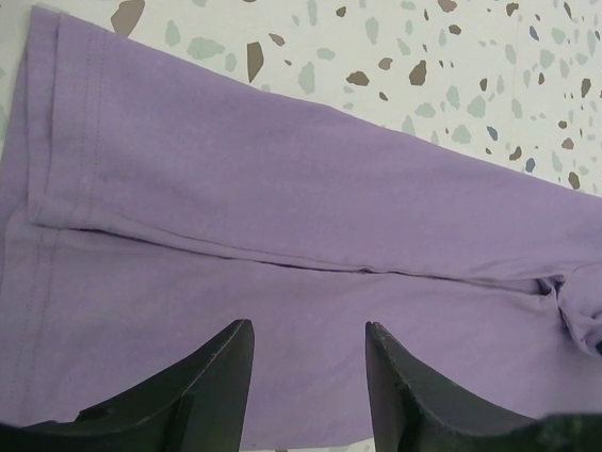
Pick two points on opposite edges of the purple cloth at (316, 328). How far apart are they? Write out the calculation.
Actual size ≈ 23.3 cm
Opposite edges: (294, 447), (356, 119)
Size in the image = √((356 − 294)² + (447 − 119)²) = 334 px
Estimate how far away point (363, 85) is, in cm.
30.4
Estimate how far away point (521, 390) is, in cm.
39.1
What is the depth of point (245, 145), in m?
0.26
